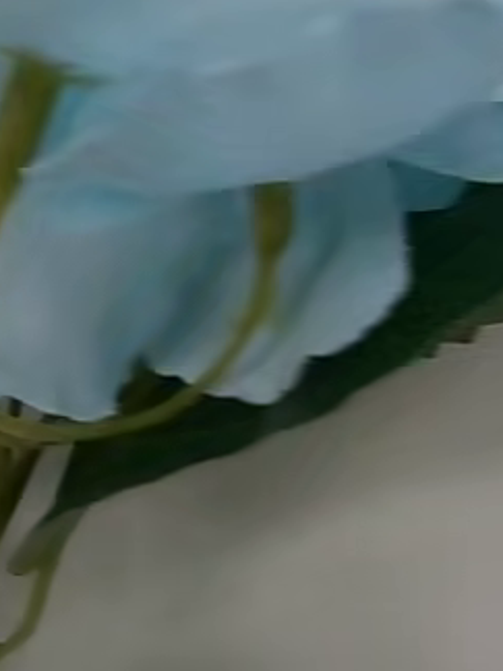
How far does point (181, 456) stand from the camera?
0.134 metres

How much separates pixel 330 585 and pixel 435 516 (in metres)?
0.020

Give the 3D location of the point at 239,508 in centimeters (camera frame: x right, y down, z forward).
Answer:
(-0.2, 2.9, 13.4)

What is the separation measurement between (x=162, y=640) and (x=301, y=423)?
4.6 cm

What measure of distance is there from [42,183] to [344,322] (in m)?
0.026

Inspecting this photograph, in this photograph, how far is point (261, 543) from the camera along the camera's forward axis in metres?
0.134

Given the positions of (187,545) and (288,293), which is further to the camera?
(187,545)

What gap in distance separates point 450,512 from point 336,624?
0.026m

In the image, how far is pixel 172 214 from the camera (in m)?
0.067

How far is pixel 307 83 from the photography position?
60 mm

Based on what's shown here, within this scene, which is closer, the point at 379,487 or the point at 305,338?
the point at 305,338

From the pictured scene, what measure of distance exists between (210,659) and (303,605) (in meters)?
0.019

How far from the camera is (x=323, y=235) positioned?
68 mm

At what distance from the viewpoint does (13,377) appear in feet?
0.231

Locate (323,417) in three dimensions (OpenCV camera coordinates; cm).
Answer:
(1.1, 1.3, 13.1)

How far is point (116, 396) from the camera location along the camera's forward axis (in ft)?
0.247

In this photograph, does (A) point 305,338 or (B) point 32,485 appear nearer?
(A) point 305,338

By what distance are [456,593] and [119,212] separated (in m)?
0.092

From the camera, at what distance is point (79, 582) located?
0.139m

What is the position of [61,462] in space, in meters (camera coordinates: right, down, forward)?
(-0.033, 0.022, 0.138)

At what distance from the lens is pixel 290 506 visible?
0.133 m
